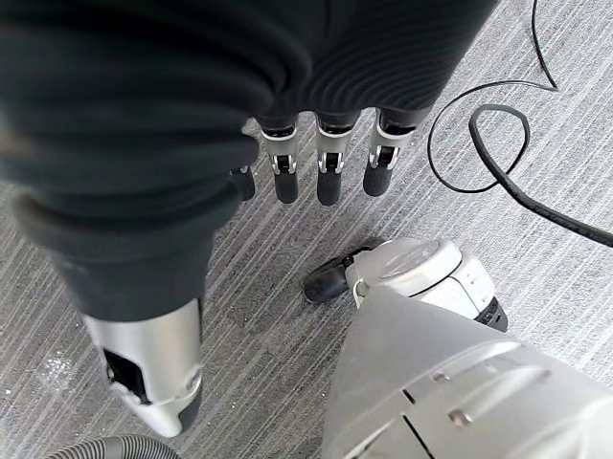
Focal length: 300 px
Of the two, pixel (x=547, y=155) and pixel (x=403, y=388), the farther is pixel (x=547, y=155).
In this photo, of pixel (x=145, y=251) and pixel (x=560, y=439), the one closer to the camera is pixel (x=145, y=251).
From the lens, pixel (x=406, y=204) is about 0.574 meters away.
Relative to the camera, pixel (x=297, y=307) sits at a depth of 0.596 meters.
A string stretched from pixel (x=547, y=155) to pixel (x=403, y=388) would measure 0.614 meters.
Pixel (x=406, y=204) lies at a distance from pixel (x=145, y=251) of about 0.579 meters.
